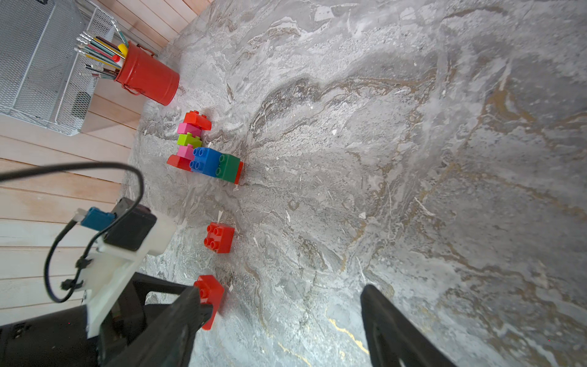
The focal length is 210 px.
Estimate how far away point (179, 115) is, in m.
0.498
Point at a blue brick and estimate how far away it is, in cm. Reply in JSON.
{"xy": [204, 163], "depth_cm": 26.1}
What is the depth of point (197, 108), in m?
0.443
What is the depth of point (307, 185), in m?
0.228
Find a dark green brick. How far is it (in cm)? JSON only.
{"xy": [227, 170], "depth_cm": 26.7}
